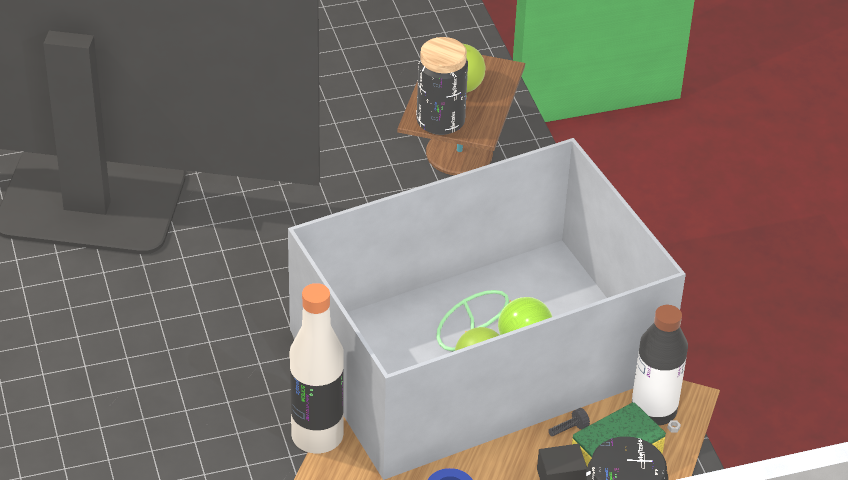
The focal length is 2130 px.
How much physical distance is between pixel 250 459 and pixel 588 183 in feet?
1.74

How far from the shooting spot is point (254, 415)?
2.49 metres

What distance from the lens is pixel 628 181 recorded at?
4172 millimetres

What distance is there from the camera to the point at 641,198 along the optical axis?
4.14m

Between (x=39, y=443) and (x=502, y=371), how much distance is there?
53.9 centimetres

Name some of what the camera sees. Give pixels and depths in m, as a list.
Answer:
- block [561, 463]: 2.397 m

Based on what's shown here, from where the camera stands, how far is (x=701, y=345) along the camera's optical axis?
3858 mm

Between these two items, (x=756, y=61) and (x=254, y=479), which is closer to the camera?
(x=254, y=479)

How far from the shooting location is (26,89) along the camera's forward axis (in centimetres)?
261.9

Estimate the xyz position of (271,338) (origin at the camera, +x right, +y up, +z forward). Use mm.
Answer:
(-184, -119, 2577)

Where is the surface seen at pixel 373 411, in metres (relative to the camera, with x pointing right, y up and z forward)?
(-0.056, -0.191, 2.377)

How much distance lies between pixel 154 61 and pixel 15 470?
516mm

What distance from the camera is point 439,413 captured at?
2.39 m

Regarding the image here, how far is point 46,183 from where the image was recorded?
2751 millimetres

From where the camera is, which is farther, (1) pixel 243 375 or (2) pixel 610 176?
(2) pixel 610 176

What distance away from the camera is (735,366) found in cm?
382.3

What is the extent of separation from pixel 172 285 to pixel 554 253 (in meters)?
0.48

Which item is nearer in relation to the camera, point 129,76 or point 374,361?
point 374,361
